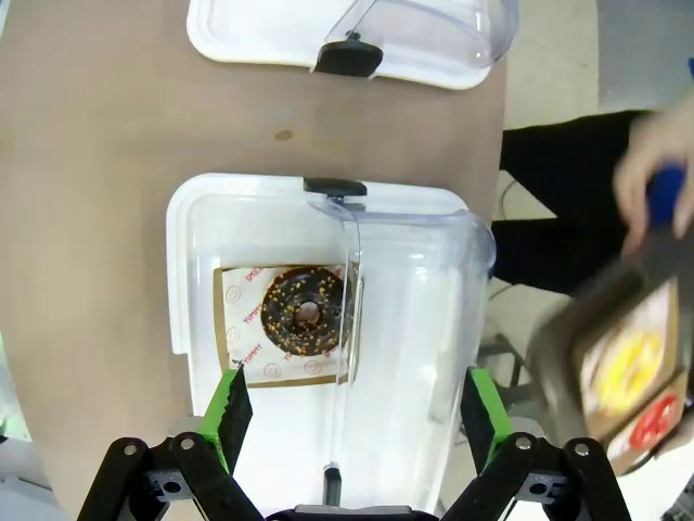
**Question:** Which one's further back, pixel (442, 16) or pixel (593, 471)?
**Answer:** pixel (442, 16)

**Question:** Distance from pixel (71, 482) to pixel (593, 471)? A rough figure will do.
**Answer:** ~633 mm

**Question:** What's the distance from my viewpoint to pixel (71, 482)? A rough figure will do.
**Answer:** ~410 mm

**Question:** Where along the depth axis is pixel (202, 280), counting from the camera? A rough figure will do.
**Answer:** ~370 mm

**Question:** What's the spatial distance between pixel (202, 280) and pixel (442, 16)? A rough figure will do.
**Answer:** ~375 mm

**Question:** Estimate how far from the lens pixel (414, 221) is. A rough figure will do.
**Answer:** ~395 mm

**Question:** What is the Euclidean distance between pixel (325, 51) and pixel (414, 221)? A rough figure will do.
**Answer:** ~189 mm

